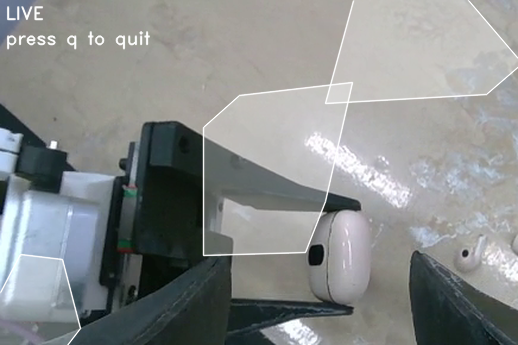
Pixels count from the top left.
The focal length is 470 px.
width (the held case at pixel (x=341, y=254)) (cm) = 3.7
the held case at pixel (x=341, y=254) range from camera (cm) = 25.9
